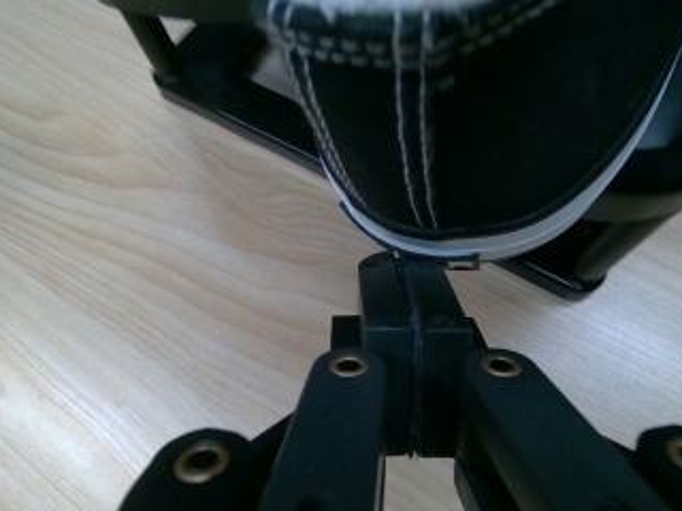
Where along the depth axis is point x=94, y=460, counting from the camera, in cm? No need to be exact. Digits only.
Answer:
21
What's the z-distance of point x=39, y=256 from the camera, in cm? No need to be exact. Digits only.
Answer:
25
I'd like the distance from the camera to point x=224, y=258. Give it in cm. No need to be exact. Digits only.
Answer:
24
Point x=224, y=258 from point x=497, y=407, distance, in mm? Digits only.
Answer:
197
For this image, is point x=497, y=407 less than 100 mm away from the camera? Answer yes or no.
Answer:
Yes.
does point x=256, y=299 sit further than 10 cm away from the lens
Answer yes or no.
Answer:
Yes.
